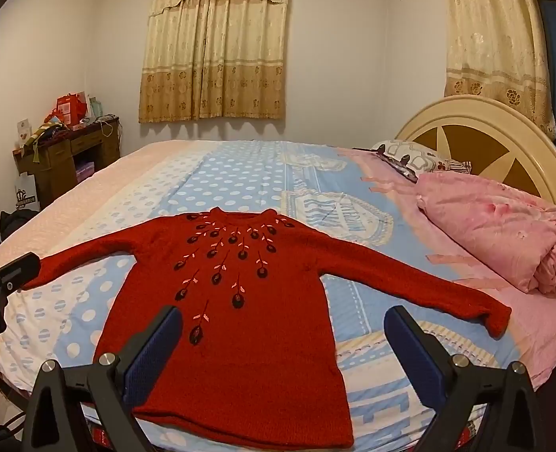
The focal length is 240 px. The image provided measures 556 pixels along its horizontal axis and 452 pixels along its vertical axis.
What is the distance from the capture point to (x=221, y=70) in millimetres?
1945

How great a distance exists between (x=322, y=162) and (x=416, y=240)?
2.287 ft

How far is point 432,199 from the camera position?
68.0cm

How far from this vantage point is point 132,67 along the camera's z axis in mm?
1885

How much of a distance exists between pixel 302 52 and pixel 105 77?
2.223 meters

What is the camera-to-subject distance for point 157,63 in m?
1.859

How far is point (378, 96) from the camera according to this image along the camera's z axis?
6.873ft

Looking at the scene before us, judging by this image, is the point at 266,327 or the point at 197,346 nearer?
the point at 197,346

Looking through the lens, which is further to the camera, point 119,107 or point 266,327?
point 119,107

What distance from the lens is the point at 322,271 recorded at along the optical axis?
0.443 meters

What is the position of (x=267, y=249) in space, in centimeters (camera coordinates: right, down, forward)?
(-2.3, 4.9, 50.5)

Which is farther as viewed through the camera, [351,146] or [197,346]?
[351,146]

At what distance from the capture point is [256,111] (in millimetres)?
2180

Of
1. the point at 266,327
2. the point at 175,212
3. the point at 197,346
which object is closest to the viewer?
the point at 197,346

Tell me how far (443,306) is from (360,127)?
2.346 meters

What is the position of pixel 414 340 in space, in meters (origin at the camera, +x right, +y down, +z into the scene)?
(0.052, 0.044, 0.075)

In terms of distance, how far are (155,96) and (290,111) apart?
142.5 centimetres

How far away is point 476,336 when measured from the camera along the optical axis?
0.250 metres

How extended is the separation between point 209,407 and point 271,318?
164 millimetres

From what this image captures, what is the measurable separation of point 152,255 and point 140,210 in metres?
0.261

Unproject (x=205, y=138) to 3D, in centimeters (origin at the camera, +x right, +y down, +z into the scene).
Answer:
(-75.9, -92.3, 235.1)

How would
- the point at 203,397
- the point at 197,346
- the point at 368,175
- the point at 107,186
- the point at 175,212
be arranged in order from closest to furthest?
the point at 203,397, the point at 197,346, the point at 175,212, the point at 107,186, the point at 368,175

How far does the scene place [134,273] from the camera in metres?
0.409
